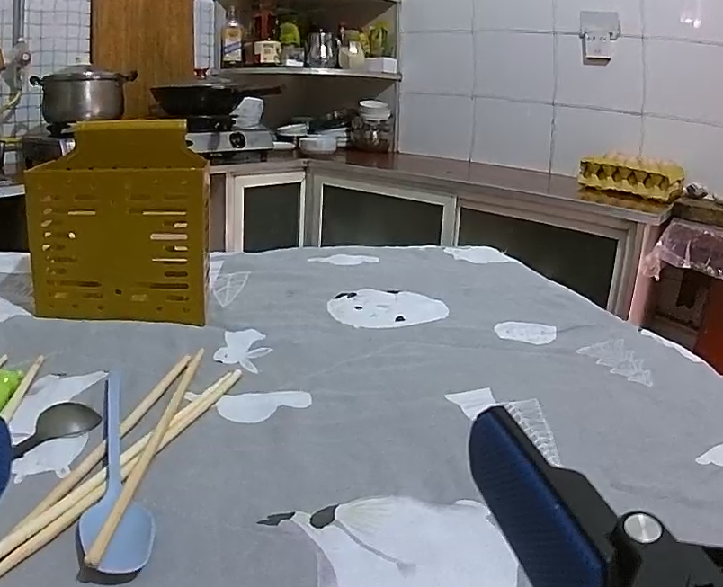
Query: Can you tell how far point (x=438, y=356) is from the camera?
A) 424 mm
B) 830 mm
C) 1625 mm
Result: A
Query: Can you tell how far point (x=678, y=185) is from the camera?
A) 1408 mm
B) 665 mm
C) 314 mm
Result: A
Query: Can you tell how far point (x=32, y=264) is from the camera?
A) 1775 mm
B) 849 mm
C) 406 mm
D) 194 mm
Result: C
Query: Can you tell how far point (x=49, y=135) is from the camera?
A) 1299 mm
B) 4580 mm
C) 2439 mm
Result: A
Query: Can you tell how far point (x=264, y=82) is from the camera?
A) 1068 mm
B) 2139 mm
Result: B
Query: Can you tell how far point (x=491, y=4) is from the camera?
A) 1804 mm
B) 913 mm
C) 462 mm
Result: A
